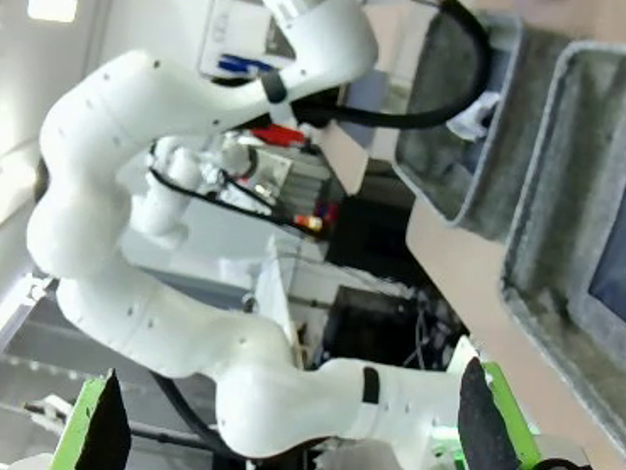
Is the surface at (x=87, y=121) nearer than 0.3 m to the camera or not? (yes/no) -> no
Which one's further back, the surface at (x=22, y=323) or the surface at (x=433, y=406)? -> the surface at (x=22, y=323)
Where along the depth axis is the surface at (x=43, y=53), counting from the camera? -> 3.86 m
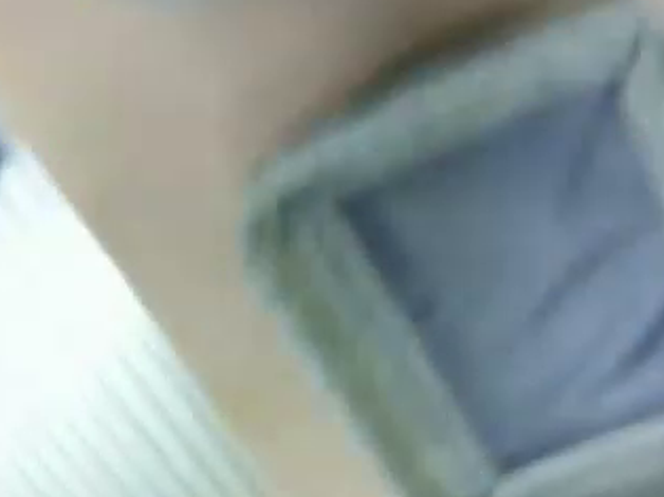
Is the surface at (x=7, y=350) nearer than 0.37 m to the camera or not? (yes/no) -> no
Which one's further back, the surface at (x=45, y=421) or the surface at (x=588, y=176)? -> the surface at (x=45, y=421)
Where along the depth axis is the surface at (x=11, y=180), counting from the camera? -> 0.57 m
